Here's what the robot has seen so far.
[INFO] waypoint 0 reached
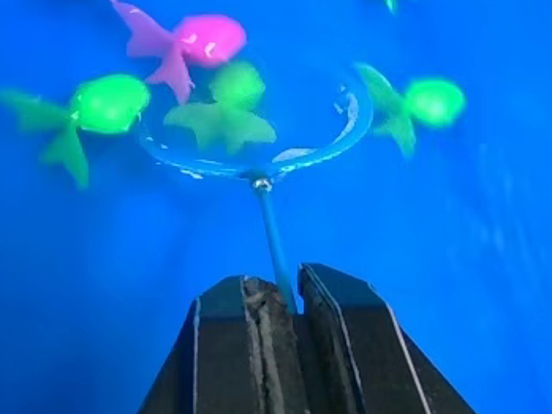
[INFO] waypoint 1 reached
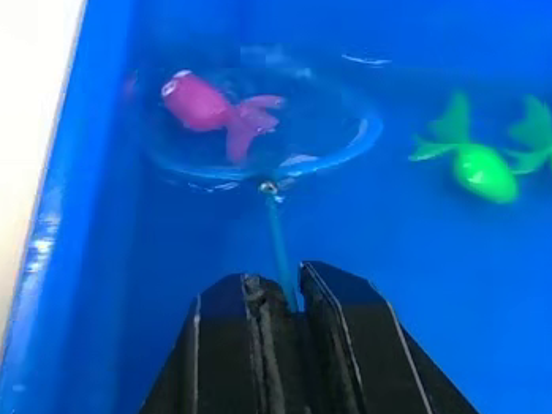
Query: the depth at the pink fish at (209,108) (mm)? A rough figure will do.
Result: about 190 mm
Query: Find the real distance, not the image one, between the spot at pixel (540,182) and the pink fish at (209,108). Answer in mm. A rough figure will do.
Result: about 118 mm
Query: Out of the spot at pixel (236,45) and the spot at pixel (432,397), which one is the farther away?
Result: the spot at pixel (236,45)
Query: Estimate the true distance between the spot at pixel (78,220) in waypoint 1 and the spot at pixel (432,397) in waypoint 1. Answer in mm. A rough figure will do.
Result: about 68 mm
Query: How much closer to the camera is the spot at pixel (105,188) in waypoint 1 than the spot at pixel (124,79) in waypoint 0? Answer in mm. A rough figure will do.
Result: 67 mm
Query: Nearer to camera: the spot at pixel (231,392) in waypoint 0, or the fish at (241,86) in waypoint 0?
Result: the spot at pixel (231,392) in waypoint 0
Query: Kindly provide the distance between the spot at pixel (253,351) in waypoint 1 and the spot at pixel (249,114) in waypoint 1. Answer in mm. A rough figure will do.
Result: about 137 mm
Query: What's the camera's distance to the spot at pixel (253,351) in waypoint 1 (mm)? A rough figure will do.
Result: about 68 mm
